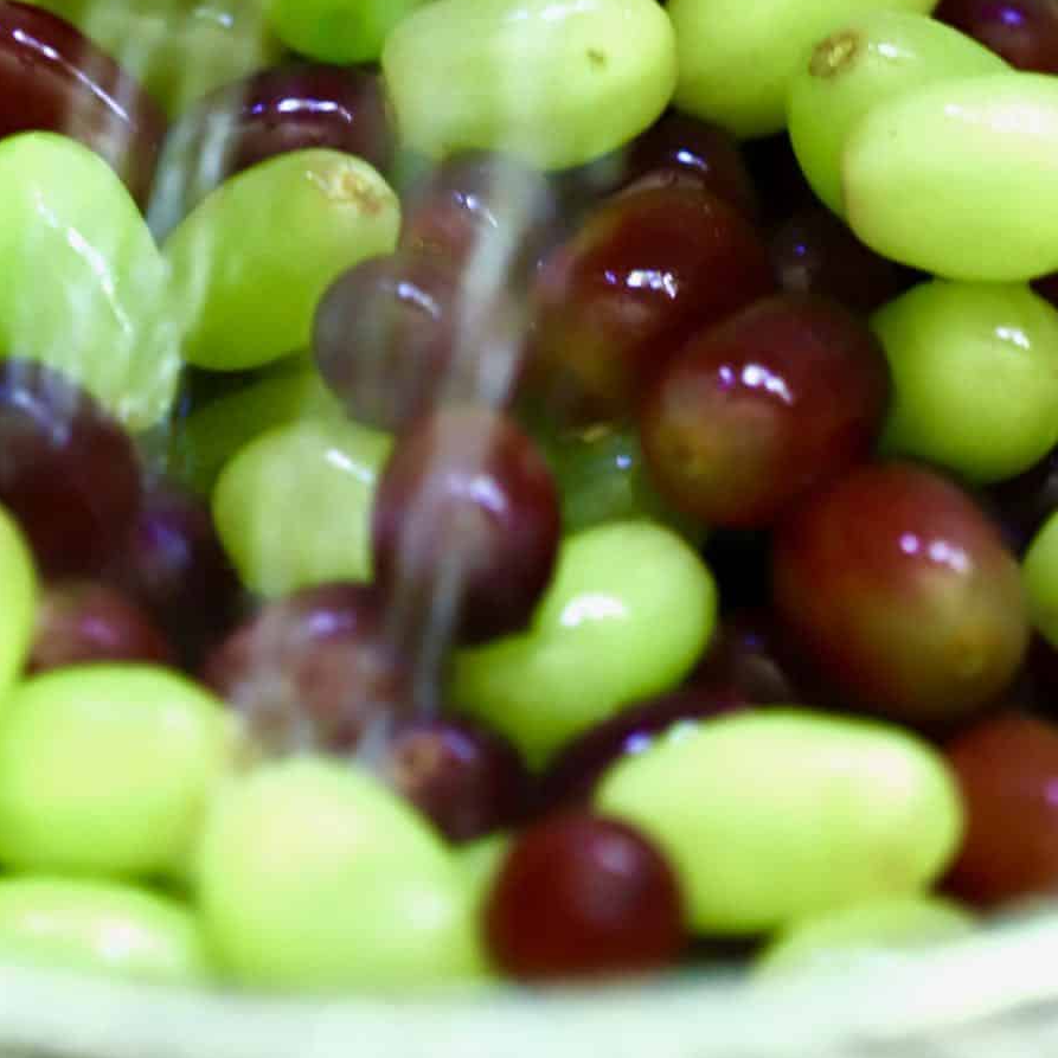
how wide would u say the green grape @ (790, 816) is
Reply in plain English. 0.6 in
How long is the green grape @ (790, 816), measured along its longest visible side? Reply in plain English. My estimate is 1.0 in.
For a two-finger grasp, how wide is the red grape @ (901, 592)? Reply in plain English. Just about 0.8 in.
